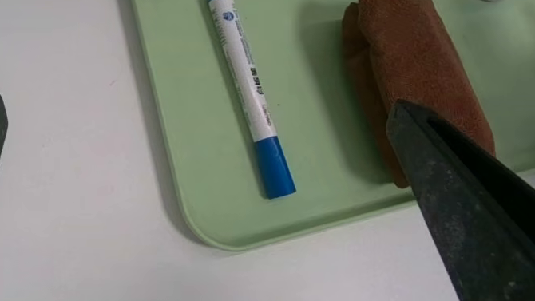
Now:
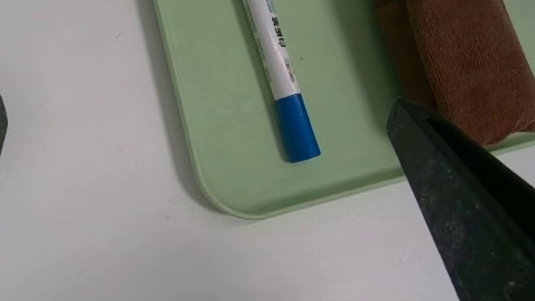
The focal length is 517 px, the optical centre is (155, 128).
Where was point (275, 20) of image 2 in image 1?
[253, 70]
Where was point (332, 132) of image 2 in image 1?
[307, 171]
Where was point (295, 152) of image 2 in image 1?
[272, 189]
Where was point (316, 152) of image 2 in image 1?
[292, 190]
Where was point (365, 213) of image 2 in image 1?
[339, 247]
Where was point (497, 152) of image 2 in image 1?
hidden
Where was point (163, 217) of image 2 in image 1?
[151, 249]
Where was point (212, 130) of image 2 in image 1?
[197, 169]
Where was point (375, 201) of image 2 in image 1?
[349, 235]
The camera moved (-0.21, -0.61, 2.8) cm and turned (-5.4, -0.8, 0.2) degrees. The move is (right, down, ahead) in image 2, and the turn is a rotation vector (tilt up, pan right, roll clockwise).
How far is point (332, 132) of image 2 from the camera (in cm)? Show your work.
In image 1: (307, 171)
Lens distortion: small
Without the rotation = (307, 171) rotated by (5.4, 0.8, -0.2) degrees = (314, 122)
Disparity in x = 314 - 332 = -18 px
Pixels from centre = 314 - 155 = 159 px
Depth = (focal length * move right - pixels from centre * move ahead) / disparity = (517 * (-0.21) - 159 * 2.8) / (-18) = (-108.57 - 445.2) / (-18) = -553.77 / (-18) = 30.8 cm
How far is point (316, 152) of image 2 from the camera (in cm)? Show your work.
In image 1: (292, 190)
Lens distortion: small
Without the rotation = (292, 190) rotated by (5.4, 0.8, -0.2) degrees = (299, 141)
Disparity in x = 299 - 316 = -17 px
Pixels from centre = 299 - 155 = 144 px
Depth = (focal length * move right - pixels from centre * move ahead) / disparity = (517 * (-0.21) - 144 * 2.8) / (-17) = (-108.57 - 403.2) / (-17) = -511.77 / (-17) = 30.1 cm
